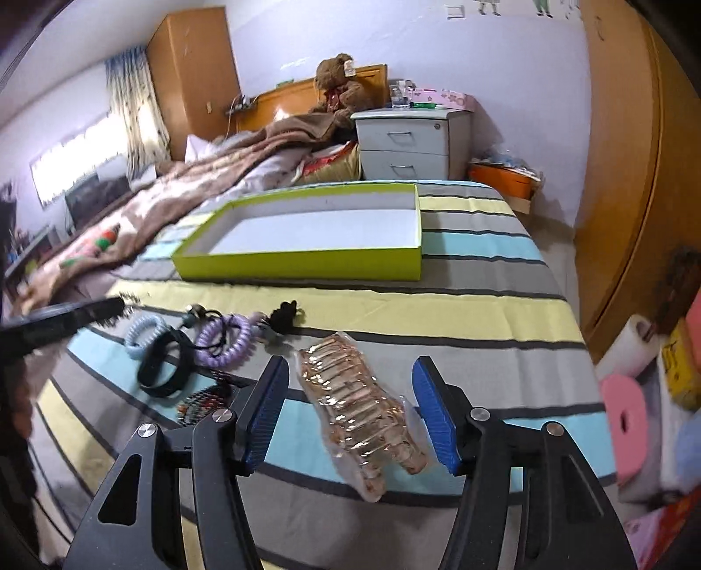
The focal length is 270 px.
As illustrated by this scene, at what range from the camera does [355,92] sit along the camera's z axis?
0.98m

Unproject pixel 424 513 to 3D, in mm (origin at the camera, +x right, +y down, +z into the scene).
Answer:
(37, 107, 96)

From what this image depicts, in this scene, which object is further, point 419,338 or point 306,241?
point 306,241

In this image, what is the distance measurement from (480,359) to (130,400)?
10.87 inches

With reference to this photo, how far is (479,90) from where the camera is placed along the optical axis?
90.0cm

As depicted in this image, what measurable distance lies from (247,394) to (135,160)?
2.97m

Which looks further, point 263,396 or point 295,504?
point 295,504

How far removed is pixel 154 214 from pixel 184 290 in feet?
2.14

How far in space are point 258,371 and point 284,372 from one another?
0.272 feet

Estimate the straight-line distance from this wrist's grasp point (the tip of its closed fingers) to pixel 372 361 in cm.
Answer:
4.5

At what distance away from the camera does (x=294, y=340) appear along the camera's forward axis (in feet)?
0.64

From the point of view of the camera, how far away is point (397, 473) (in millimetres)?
115

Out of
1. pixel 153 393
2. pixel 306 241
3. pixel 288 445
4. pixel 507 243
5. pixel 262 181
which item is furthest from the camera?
pixel 262 181

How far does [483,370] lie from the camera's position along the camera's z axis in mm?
151

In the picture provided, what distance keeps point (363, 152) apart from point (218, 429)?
1149 millimetres

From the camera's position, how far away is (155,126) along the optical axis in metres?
1.74

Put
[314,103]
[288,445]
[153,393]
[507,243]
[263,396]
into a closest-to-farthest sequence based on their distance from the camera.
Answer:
[263,396] < [288,445] < [153,393] < [507,243] < [314,103]

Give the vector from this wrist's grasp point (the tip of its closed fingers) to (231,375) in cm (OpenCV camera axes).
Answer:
(-8.6, 2.1, 4.7)

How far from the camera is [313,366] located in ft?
0.41

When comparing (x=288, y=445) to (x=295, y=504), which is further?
(x=288, y=445)

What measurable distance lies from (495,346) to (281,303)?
16.1 centimetres

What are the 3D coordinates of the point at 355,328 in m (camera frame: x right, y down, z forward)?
(0.005, 0.024, 0.195)

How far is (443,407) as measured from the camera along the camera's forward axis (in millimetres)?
78

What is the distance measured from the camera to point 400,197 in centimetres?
32.0

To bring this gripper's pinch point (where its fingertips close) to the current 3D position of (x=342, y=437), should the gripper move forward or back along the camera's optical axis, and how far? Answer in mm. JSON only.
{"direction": "back", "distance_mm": 31}

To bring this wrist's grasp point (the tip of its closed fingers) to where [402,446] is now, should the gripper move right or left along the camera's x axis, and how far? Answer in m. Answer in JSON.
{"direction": "right", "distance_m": 0.020}

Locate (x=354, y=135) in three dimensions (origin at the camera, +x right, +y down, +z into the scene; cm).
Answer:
(2.6, -71.8, 106.9)
